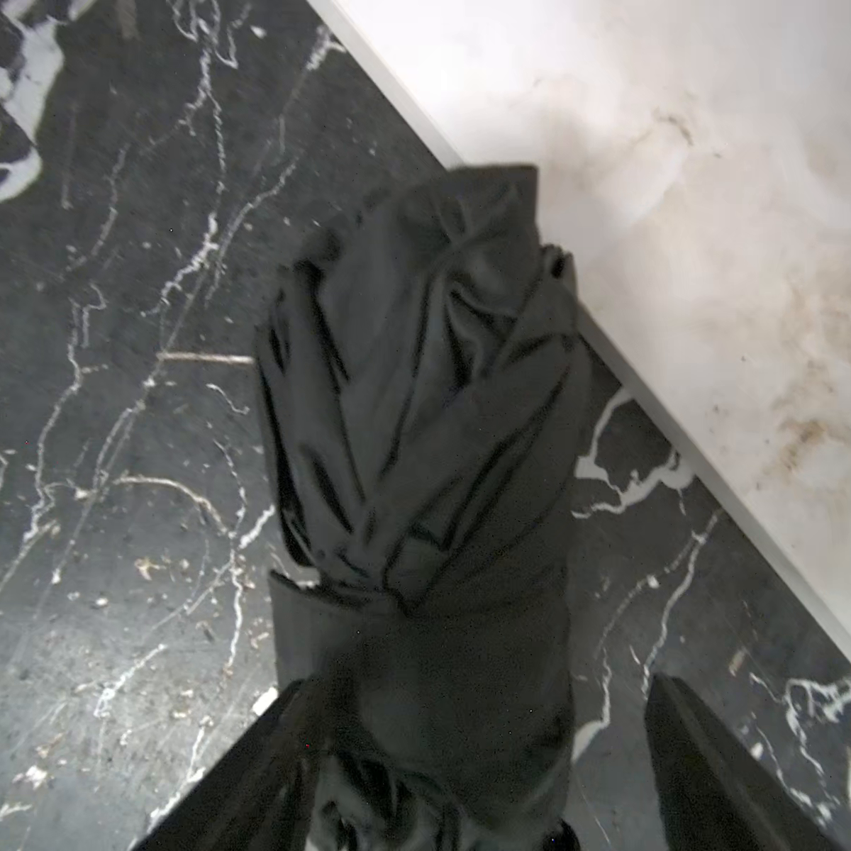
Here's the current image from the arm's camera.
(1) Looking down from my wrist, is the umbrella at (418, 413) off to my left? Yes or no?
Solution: Yes
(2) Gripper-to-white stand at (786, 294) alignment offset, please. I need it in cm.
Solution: right: 8.5, up: 5.9
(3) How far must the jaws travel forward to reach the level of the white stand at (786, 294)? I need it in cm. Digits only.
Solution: 7.9
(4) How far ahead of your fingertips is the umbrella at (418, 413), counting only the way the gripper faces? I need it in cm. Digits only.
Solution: 1.4
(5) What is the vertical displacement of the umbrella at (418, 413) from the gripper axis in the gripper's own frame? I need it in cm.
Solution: up: 5.3
